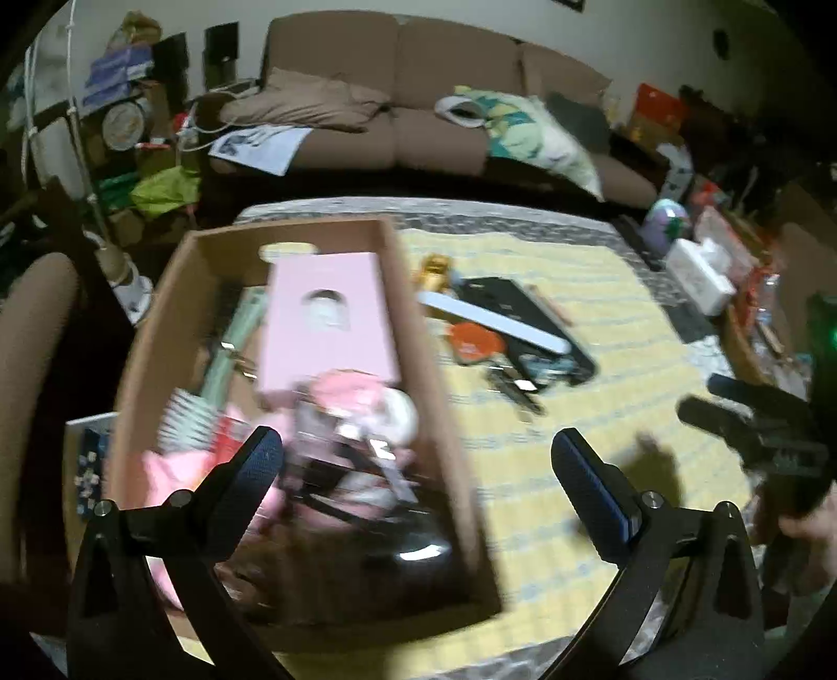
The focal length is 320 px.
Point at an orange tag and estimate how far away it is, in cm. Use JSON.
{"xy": [475, 343], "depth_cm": 32.2}
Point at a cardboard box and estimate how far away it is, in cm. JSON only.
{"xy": [178, 322], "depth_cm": 23.8}
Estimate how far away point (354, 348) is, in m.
0.266
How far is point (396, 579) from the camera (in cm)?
13.4
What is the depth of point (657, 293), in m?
0.492
